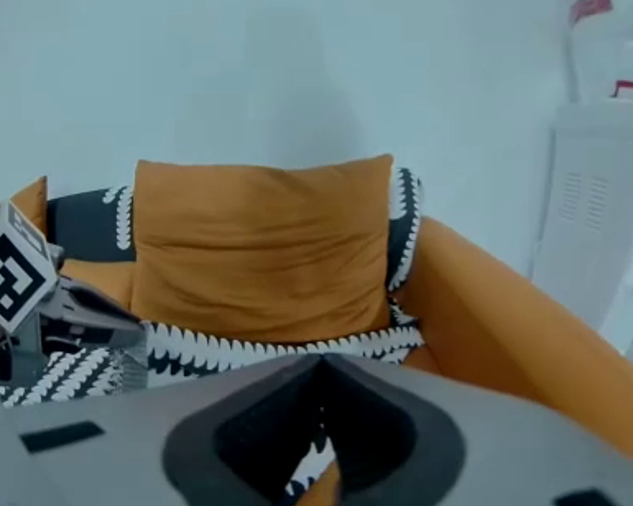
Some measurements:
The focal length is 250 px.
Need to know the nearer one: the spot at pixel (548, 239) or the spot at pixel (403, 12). the spot at pixel (403, 12)
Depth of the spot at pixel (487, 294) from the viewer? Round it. about 27 cm
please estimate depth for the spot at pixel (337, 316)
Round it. about 40 cm
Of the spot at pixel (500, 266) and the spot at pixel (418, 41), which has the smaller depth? the spot at pixel (500, 266)
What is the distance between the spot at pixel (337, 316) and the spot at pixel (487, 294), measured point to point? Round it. about 22 cm
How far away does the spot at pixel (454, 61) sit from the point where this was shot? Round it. about 45 cm
